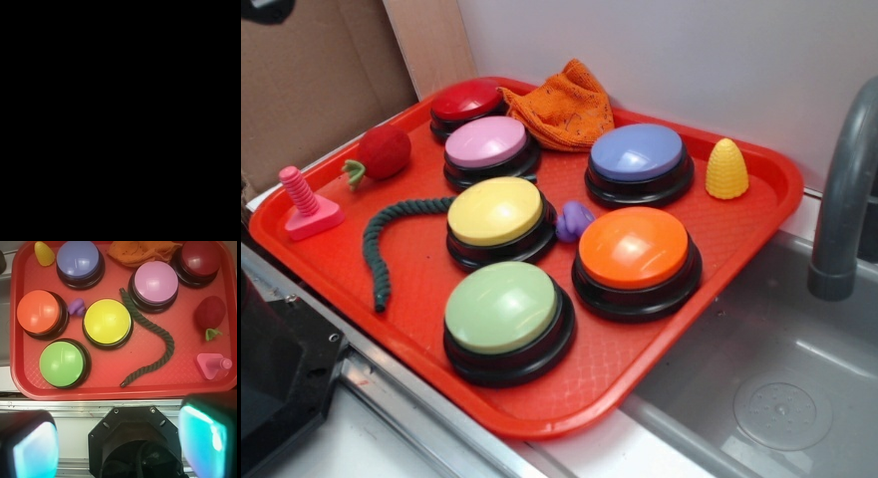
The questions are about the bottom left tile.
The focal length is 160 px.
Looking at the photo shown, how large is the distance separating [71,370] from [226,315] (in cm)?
29.3

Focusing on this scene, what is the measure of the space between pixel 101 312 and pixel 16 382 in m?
0.191

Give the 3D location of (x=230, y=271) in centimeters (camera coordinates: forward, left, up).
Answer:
(27.9, -20.5, 16.1)

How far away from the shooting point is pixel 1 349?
297 mm

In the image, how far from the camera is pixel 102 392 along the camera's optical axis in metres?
0.277

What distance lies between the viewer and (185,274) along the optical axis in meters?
0.274

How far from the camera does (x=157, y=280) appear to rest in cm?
25.7

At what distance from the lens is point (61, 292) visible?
0.293m

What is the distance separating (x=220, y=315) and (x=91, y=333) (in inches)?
8.16

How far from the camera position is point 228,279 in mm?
283

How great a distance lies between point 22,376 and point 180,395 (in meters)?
0.279

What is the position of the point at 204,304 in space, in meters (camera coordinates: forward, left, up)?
(0.259, -0.140, 0.089)

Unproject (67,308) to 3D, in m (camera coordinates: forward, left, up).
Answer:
(0.286, 0.089, 0.090)

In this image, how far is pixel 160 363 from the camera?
28.1 centimetres

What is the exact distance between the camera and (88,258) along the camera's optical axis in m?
0.260

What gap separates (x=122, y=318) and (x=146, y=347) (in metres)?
0.069

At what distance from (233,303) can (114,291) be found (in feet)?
0.715

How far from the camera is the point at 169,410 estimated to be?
10.92 inches
